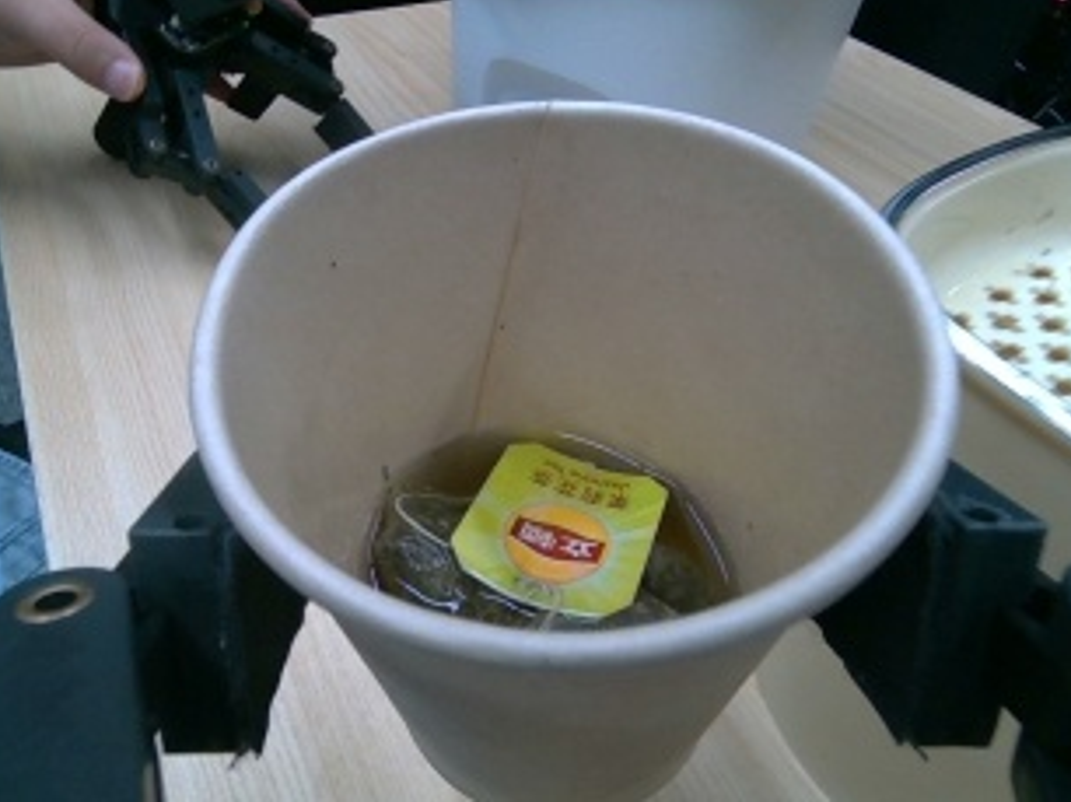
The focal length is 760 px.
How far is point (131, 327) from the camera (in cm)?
31.0
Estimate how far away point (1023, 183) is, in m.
0.18
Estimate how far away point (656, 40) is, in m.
0.29
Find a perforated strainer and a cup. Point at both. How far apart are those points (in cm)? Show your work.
Perforated strainer: at (1058, 229), depth ≈ 19.3 cm
Cup: at (708, 40), depth ≈ 28.4 cm
Difference in the image plane ≈ 10.8 cm
Depth difference = 28.4 − 19.3 = 9.1 cm
Straight-line distance = √(difference in the image plane² + depth difference²) = √(10.8² + 9.1²) = 14.1 cm
